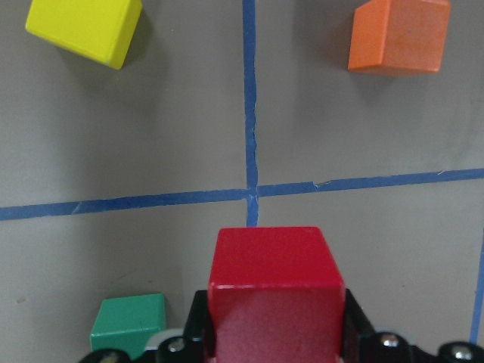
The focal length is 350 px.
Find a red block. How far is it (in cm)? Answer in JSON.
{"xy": [276, 285], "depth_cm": 13.4}
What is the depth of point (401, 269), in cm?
34.4
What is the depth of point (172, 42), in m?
0.26
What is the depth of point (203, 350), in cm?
12.2
